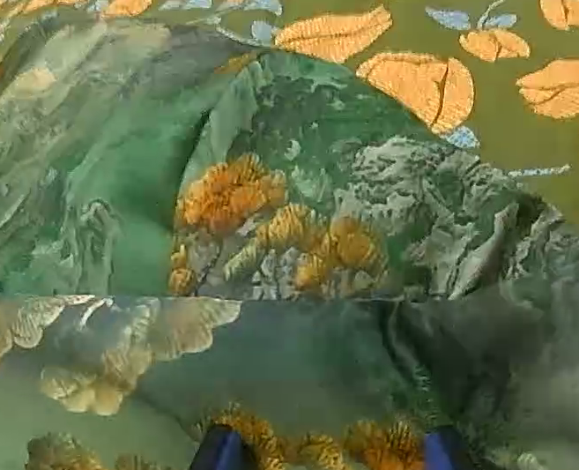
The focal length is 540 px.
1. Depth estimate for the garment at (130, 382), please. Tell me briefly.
10.0cm from the camera.
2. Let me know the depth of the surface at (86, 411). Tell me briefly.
9.7cm from the camera.
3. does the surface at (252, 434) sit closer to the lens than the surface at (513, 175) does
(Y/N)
Y
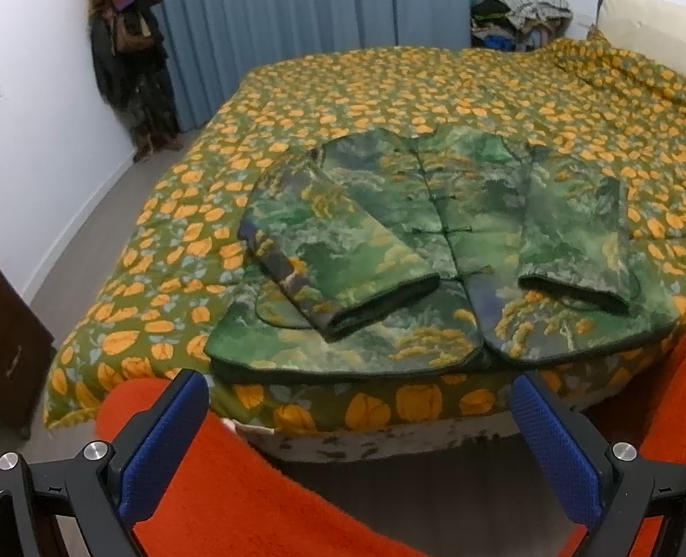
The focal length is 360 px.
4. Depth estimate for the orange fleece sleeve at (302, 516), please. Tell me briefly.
22.0cm from the camera.
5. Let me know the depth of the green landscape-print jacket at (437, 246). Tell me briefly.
43.2cm from the camera.
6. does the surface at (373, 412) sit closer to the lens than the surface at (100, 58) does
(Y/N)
Y
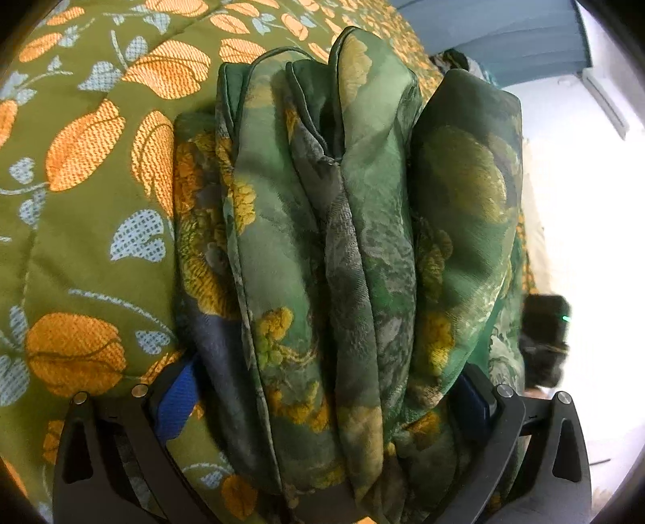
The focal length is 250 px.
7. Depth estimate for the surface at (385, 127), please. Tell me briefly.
5.9cm from the camera.
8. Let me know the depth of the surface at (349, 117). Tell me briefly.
5.5cm from the camera.
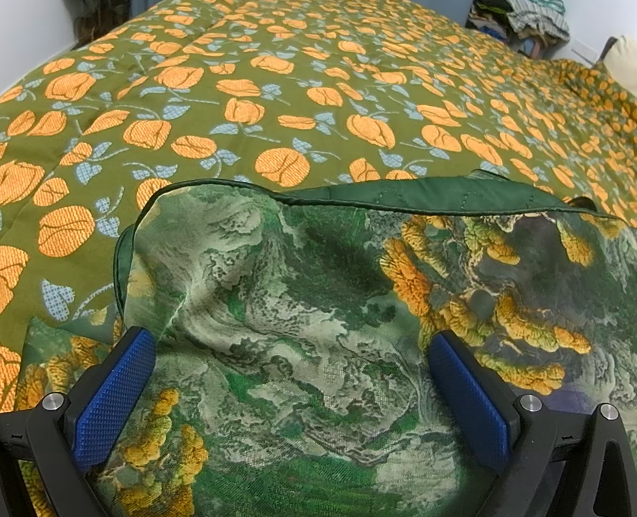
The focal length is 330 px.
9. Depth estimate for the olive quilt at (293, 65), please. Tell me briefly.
30.1cm from the camera.
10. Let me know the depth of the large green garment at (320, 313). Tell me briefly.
11.1cm from the camera.
